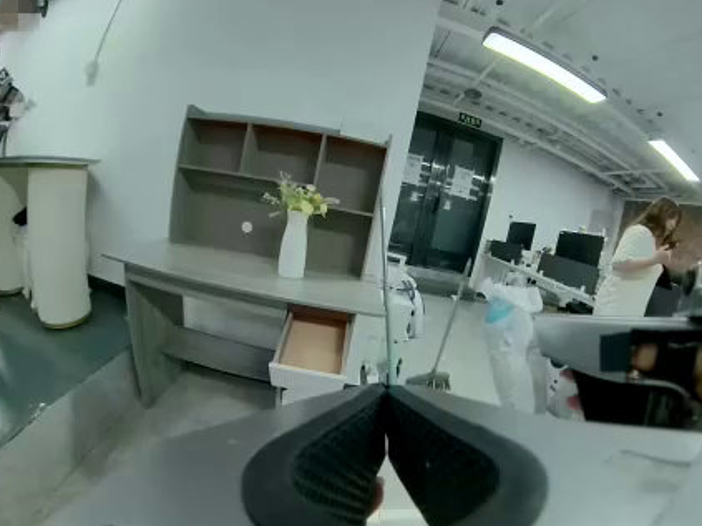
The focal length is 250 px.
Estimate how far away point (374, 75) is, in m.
0.972
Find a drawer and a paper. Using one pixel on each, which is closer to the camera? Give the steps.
Drawer: pixel (316, 339), depth ≈ 75.4 cm
Paper: pixel (412, 173), depth ≈ 363.0 cm
Compare the depths: 75.4 < 363.0
Closer: drawer
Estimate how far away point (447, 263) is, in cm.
392.3
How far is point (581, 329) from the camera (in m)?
0.112
